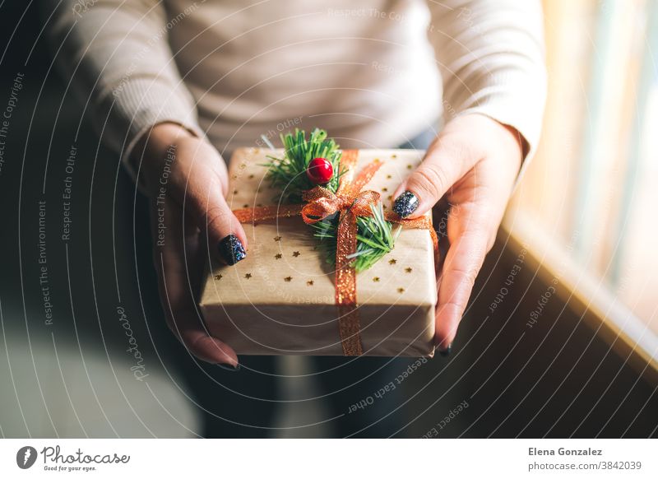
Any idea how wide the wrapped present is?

14.6 centimeters.

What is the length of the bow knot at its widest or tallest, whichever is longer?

5.1 centimeters.

